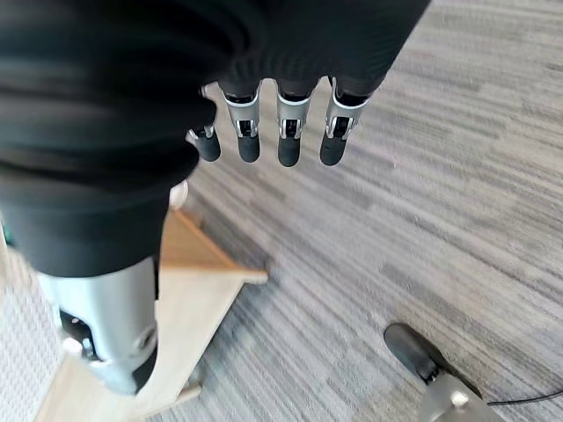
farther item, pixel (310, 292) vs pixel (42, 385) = pixel (310, 292)
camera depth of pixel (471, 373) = 50 cm
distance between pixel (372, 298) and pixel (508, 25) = 63 cm
